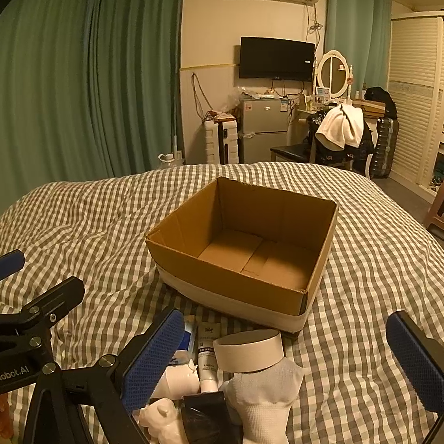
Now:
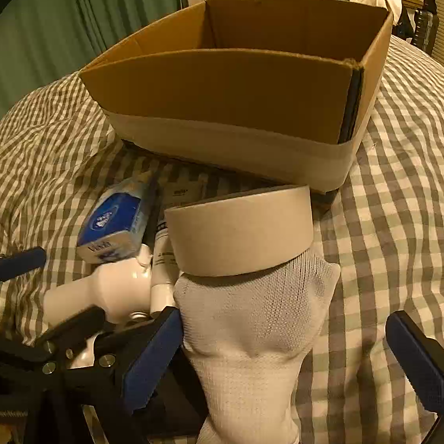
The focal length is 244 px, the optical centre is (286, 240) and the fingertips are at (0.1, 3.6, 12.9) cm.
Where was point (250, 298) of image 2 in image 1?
[272, 379]
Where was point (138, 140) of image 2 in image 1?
[180, 290]
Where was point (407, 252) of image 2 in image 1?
[338, 358]
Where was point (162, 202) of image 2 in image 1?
[199, 335]
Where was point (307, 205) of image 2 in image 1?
[280, 344]
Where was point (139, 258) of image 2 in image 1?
[189, 365]
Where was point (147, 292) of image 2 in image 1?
[197, 384]
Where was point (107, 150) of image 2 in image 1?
[151, 286]
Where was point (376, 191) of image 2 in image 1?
[322, 328]
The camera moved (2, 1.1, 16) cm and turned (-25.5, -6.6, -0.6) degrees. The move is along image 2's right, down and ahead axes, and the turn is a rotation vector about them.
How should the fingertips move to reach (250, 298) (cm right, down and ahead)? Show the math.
Same point in image 1: (272, 379)
Lens distortion: too large to triangulate
Depth by eye ≈ 9.7 cm
Right of the camera = (x - centre x) × depth / focal length = (250 - 286) × 9.7 / 244 = -1.4 cm
Down from the camera = (y - centre y) × depth / focal length = (298 - 240) × 9.7 / 244 = 2.3 cm
Offset = (right, down, depth) - fingertips = (-1.4, 2.3, 9.7) - (0.1, 3.6, 12.9) = (-1.5, -1.3, -3.2) cm
Between the fingers? no
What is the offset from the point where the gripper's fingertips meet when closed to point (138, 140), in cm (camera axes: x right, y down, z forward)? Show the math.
Same point in image 1: (180, 290)
Lens distortion: too large to triangulate
Depth by eye ≈ 16.2 cm
Right of the camera ≈ -12.2 cm
Down from the camera ≈ -8.2 cm
Offset = (right, down, depth) - fingertips = (-12.2, -8.2, 16.2) - (0.1, 3.6, 12.9) = (-12.3, -11.8, 3.3) cm
Between the fingers? no
